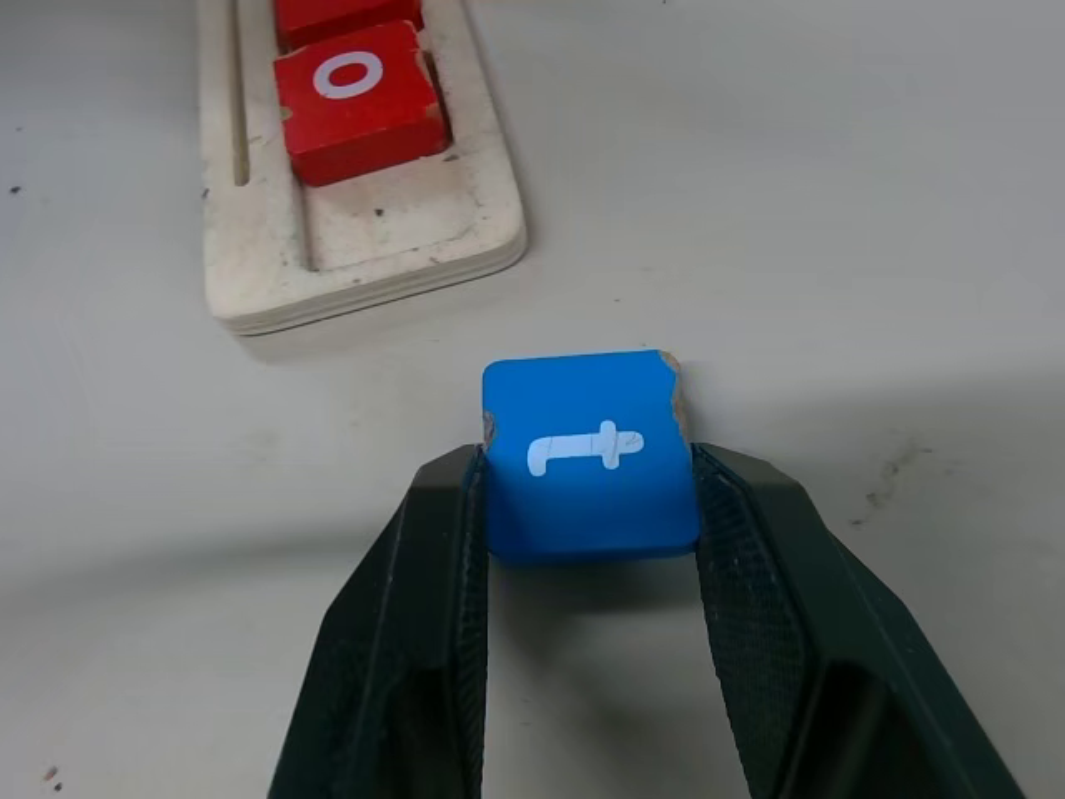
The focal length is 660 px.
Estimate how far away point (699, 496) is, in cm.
8.8
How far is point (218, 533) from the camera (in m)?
0.106
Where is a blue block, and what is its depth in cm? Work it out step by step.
Location: (589, 456)
Edge pixels: (488, 464), (689, 451)
Size in pixels = √((689 - 488)² + (464 - 451)²) = 201 px
True size ≈ 2.8 cm
Distance from the camera = focal length × true size / size in pixels = 660 × 2.8 / 201 = 9.2 cm
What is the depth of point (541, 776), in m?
0.086
